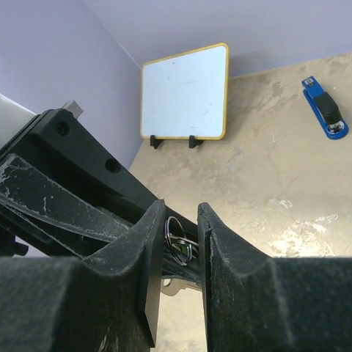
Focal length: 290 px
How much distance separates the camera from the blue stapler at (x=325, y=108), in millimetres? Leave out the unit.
477
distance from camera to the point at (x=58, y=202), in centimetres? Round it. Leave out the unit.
14
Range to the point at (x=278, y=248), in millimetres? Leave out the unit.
465
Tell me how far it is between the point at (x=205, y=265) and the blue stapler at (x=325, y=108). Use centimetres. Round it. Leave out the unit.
47
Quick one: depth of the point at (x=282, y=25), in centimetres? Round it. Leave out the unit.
60
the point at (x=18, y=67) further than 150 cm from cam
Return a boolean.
False
